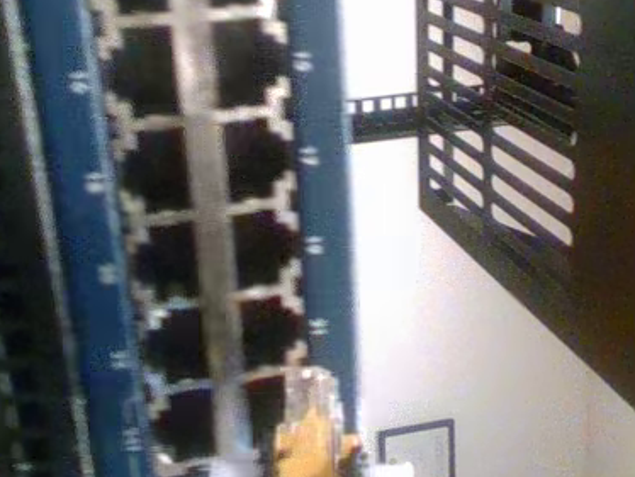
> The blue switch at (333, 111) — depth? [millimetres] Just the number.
151
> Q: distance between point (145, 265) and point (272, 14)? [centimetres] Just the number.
4.1
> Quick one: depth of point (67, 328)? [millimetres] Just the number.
142
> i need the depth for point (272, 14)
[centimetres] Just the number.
14.4
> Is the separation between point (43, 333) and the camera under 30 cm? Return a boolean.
true
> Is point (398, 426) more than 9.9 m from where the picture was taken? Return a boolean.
false
